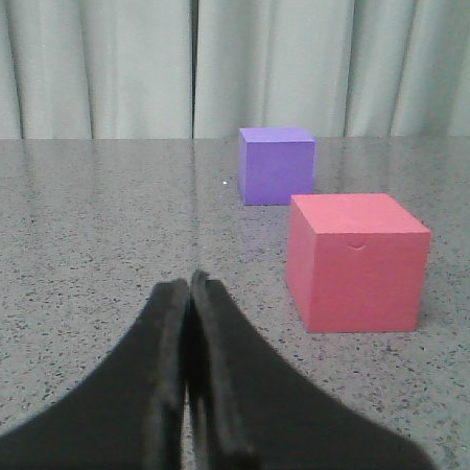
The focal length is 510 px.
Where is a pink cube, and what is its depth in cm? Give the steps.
Position in the image: (357, 248)
Endpoints: (287, 262), (425, 262)
Span in pixels = 425 − 287 = 138 px
Actual span ≈ 7.9 cm
Depth = focal length × actual span / span in pixels = 510 × 7.9 / 138 = 29.2 cm
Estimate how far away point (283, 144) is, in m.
0.451
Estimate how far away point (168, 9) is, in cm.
65.9
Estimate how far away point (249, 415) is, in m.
0.065
